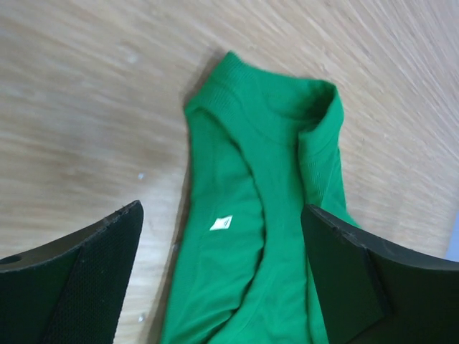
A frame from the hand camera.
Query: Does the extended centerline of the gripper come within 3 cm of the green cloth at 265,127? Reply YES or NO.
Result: NO
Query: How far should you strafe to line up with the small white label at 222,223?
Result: 0.2 cm left
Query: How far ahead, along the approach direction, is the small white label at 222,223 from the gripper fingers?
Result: 3.0 cm
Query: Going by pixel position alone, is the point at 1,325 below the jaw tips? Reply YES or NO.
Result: YES
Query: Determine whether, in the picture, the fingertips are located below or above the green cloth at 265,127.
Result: below
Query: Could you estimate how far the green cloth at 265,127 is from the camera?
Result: 23.3 cm
